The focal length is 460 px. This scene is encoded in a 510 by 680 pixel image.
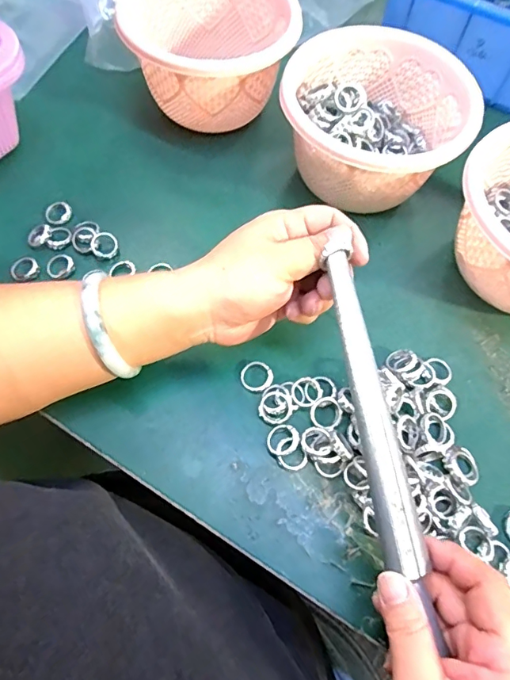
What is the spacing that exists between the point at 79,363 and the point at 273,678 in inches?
7.76

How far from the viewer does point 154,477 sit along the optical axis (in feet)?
1.000

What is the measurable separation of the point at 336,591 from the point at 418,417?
0.123 m

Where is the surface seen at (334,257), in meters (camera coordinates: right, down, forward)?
(0.047, -0.048, 0.273)

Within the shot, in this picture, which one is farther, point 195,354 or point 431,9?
point 431,9

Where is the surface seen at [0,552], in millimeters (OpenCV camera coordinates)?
(-92, 76, 166)

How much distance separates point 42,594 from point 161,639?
51mm

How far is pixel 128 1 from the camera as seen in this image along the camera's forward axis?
1.347ft

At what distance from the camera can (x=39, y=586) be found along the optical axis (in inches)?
6.50

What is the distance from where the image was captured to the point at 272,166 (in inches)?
16.73

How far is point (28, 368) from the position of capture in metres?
0.263

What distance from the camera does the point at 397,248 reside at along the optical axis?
0.393 m

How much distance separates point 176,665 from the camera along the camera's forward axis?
0.179m

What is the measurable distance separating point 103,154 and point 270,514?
1.124 feet

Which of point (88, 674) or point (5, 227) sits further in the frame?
point (5, 227)

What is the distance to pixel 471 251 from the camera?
34.1 cm

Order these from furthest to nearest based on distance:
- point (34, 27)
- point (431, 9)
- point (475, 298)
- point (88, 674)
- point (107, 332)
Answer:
point (34, 27) > point (431, 9) > point (475, 298) > point (107, 332) > point (88, 674)

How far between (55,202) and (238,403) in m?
0.236

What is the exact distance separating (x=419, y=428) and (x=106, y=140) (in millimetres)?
369

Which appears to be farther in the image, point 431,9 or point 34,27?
point 34,27

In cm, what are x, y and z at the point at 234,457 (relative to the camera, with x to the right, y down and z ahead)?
(-1.4, 7.9, 31.2)

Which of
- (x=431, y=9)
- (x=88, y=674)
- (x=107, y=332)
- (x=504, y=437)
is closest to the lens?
(x=88, y=674)

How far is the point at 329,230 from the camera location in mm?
287
